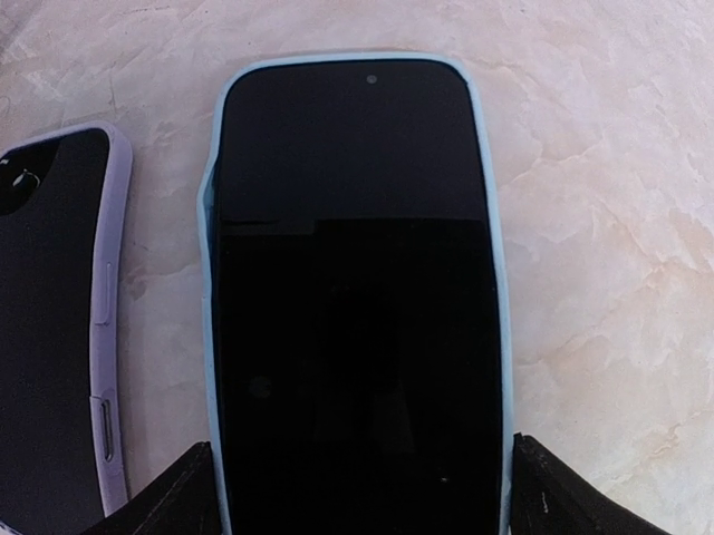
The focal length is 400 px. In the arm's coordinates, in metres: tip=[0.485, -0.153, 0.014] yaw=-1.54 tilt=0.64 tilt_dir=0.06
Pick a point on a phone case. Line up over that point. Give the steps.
Phone case: at (206, 192)
Where the gripper would land: (362, 462)
Offset right in the picture: about -0.040 m
Offset up in the picture: about 0.071 m
Picture right, in the arm's axes = (cos(yaw), sin(yaw)) = (cos(-1.54), sin(-1.54)) = (0.031, -1.000)
Picture up, in the arm's axes = (-sin(yaw), cos(yaw)) = (1.000, 0.031)
Move = offset right * picture right + offset up * picture up = -0.040 * (0.031, -1.000) + 0.071 * (1.000, 0.031) = (0.070, 0.042) m
Target = tip + move = (0.485, -0.153) + (0.070, 0.042) = (0.555, -0.111) m
Distance to move = sqrt(0.070^2 + 0.042^2) = 0.082 m
Lined up before moving (within 0.02 m)? 0.082 >= 0.02, so no
